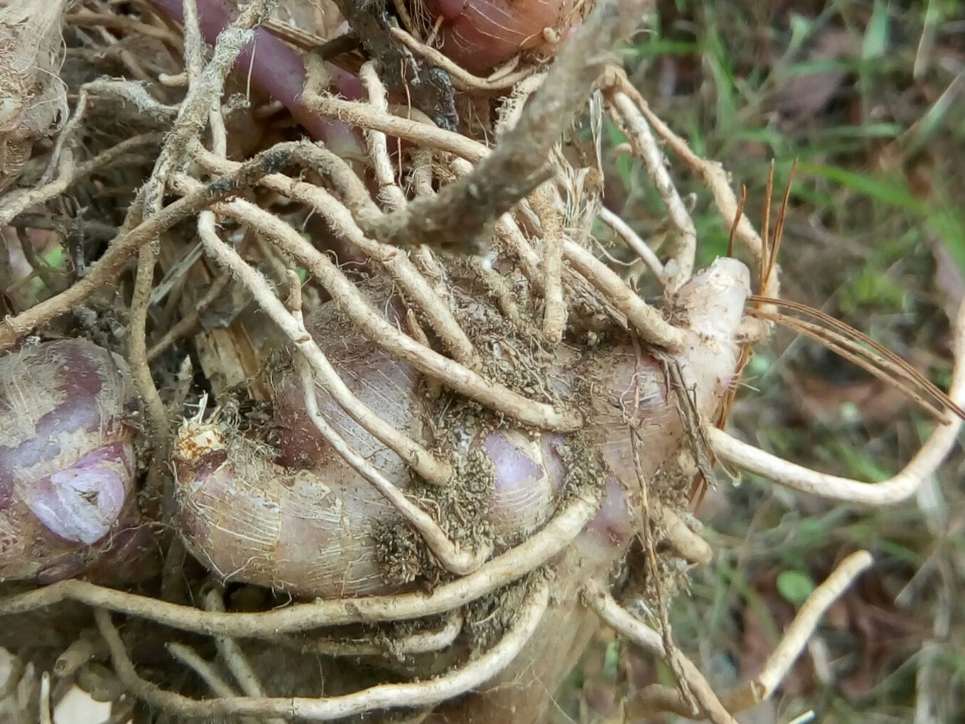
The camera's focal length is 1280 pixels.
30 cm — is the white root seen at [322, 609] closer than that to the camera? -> Yes.
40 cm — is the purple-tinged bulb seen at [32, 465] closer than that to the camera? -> Yes.
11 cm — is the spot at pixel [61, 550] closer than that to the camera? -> No.
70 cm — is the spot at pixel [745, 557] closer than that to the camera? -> Yes.
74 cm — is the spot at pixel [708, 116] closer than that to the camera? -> Yes.
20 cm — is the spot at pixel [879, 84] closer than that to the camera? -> No.
